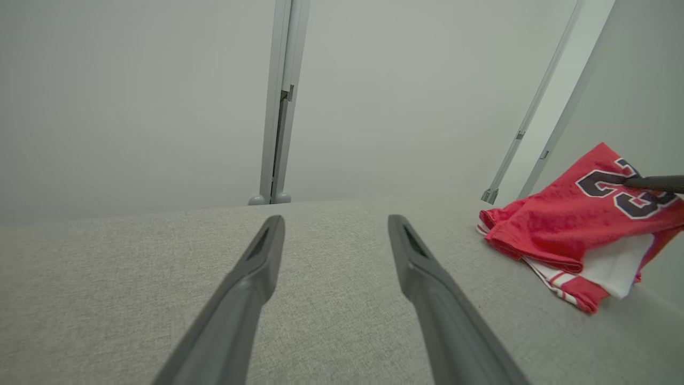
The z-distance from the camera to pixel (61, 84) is 37 cm.
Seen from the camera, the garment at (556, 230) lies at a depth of 35 cm.
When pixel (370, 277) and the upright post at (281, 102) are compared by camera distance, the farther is the upright post at (281, 102).
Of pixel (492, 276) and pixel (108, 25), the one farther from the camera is pixel (108, 25).
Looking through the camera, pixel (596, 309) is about 28 cm away.
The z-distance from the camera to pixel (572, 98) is 87 cm.
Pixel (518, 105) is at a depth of 97 cm.
